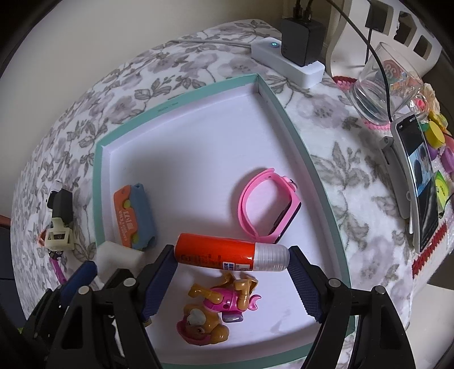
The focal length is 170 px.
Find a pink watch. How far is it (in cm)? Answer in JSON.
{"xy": [284, 183], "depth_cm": 14.7}
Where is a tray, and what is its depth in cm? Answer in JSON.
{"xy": [194, 149], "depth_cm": 18.2}
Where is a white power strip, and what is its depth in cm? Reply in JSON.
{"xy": [267, 51], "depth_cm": 18.0}
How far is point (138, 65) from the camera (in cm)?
25.8
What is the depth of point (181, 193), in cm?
17.3
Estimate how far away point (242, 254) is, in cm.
10.2
